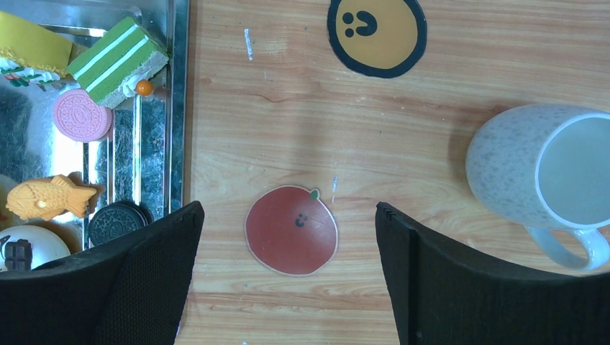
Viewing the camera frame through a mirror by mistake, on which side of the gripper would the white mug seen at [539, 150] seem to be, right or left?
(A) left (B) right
A
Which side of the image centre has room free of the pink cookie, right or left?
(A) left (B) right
B
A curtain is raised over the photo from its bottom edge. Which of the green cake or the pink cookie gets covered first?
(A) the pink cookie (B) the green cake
A
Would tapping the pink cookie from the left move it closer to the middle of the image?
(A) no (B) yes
B
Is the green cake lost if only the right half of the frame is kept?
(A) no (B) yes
B
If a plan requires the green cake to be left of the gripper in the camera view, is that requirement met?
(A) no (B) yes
B
